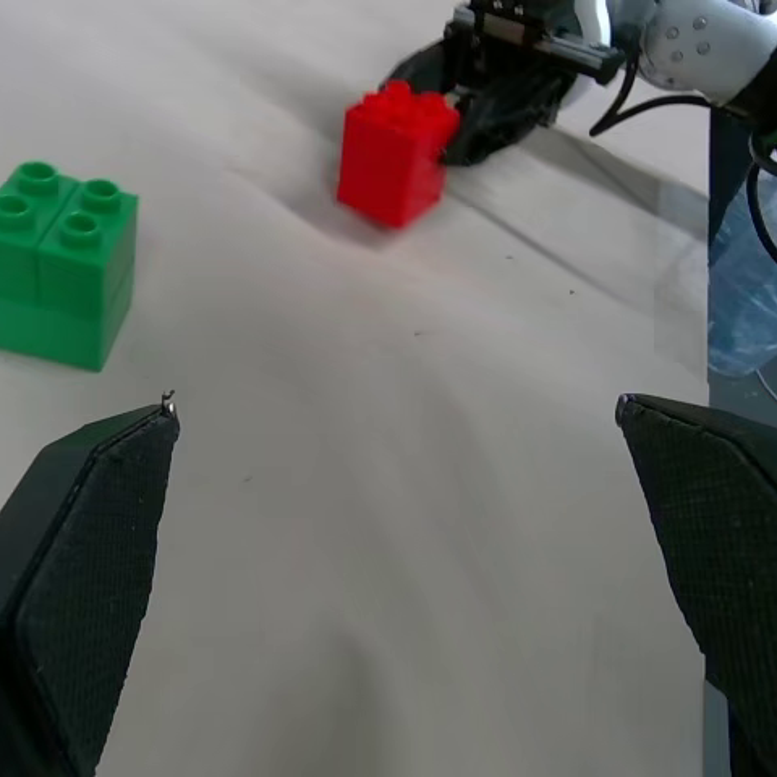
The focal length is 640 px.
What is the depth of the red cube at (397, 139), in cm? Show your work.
Physical size ≈ 5.4 cm
Edge pixels: (377, 221), (410, 87)
Size in pixels = sqrt((410 - 377)^2 + (221 - 87)^2) = 138 px
Depth = focal length * physical size / size in pixels = 640 * 5.4 / 138 = 25.0 cm
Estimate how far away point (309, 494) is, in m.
0.170
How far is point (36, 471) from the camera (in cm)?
7.2
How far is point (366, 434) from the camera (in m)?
0.189
